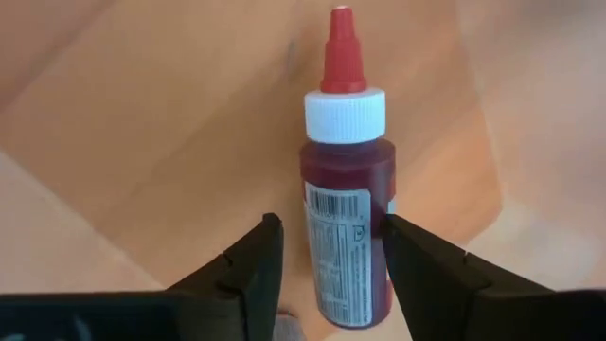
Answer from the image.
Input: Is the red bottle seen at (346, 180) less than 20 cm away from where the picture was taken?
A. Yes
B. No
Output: A.
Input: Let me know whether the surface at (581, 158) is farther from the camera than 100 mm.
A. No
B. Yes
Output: B.
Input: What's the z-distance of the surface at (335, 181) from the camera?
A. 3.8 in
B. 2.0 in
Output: A.
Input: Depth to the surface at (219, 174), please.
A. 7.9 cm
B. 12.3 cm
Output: B.
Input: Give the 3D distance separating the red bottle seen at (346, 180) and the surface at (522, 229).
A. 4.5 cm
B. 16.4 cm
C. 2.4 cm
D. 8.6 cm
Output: B.
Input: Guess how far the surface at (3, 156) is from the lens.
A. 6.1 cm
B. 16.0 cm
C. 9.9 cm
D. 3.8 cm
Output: C.
